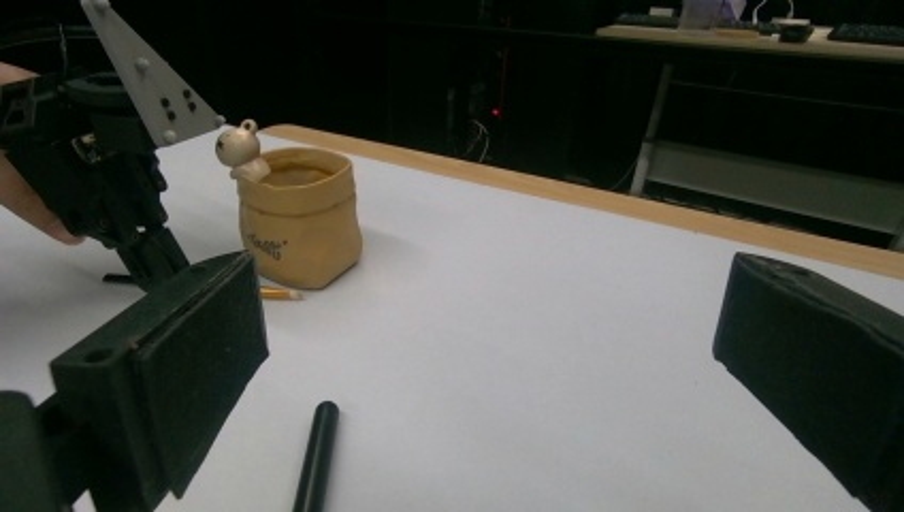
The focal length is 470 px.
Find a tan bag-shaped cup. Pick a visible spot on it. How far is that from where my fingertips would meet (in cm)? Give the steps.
Where the fingertips would meet: at (487, 282), depth ≈ 11.2 cm
Tan bag-shaped cup: at (299, 229), depth ≈ 29.0 cm
Forward = object depth − fingertip depth = 29.0 − 11.2 = 17.8 cm
Right of the fingertips ≈ -10.3 cm
Down from the fingertips ≈ -2.3 cm
Distance = √(forward² + right² + down²) = √(17.8² + (-10.3)² + (-2.3)²) = 20.7 cm
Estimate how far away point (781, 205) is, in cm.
145.6
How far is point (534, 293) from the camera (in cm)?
31.7
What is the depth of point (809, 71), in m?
0.859
